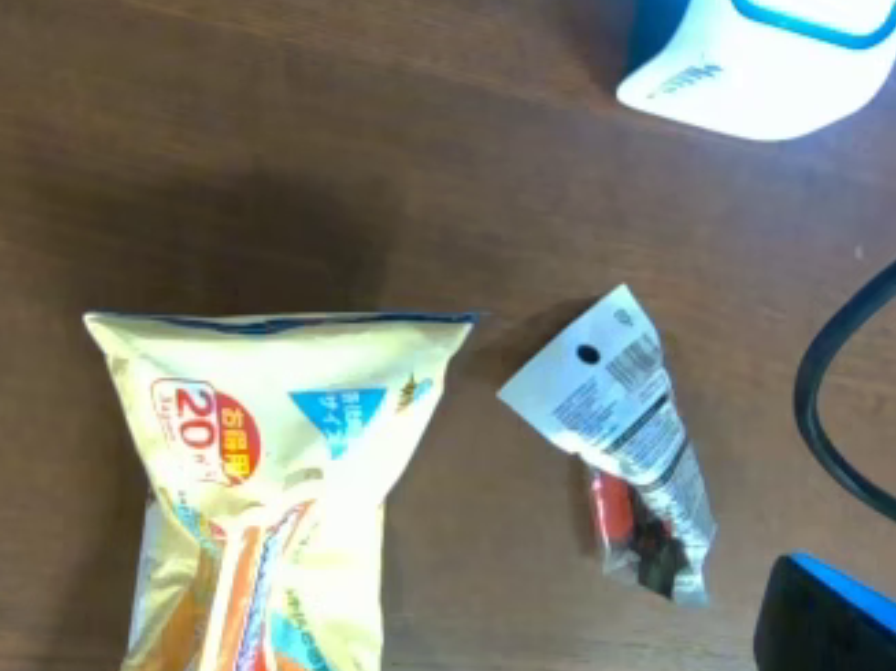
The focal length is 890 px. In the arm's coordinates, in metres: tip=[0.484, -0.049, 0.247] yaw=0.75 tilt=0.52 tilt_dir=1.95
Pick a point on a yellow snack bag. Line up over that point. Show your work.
Yellow snack bag: at (280, 403)
Where the gripper would land: (202, 420)
Error right in the picture: about 0.026 m
Error up in the picture: about 0.004 m
Picture right, in the arm's axes = (cos(yaw), sin(yaw)) = (cos(0.75), sin(0.75)) = (0.732, 0.682)
Picture up, in the arm's axes = (-sin(yaw), cos(yaw)) = (-0.682, 0.732)
Move = error right * picture right + error up * picture up = 0.026 * (0.732, 0.682) + 0.004 * (-0.682, 0.732) = (0.016, 0.021) m
New position = tip + move = (0.484, -0.049) + (0.016, 0.021) = (0.500, -0.028) m
Length of the move = sqrt(0.016^2 + 0.021^2) = 0.026 m
Lined up before the move (within 0.02 m)? 0.026 >= 0.02, so no
